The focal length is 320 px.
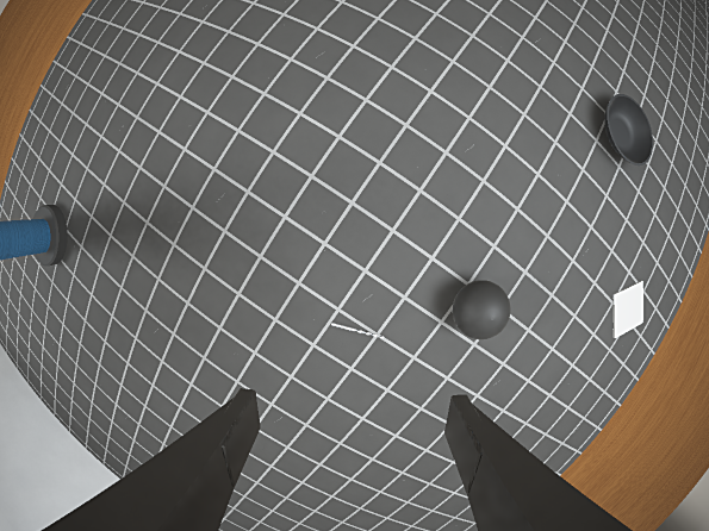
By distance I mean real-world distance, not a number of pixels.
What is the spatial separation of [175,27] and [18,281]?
502mm

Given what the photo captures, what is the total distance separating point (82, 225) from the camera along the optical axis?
31.2cm

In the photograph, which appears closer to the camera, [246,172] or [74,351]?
[246,172]

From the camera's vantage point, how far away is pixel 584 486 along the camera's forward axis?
125.5 centimetres

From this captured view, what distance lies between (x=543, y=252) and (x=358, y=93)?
257mm

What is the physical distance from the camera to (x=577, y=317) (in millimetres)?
307

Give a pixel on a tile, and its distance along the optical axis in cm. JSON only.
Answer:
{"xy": [628, 308], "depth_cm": 30.0}

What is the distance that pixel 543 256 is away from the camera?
0.982 ft

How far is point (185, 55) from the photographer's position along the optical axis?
0.915ft

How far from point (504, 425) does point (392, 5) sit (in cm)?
51.6

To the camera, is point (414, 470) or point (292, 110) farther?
point (414, 470)

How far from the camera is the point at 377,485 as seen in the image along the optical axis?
13.66 inches

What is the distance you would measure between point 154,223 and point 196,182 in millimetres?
72

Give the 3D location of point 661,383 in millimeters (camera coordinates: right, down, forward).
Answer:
(1847, 716, 1148)

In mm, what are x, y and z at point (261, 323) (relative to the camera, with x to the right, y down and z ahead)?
(-98, 61, 319)

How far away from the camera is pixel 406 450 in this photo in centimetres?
33.7

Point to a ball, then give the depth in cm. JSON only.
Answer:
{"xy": [482, 310], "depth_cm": 25.4}

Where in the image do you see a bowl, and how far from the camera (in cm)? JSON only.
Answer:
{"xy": [628, 130], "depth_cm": 26.8}

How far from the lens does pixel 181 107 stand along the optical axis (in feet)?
0.947
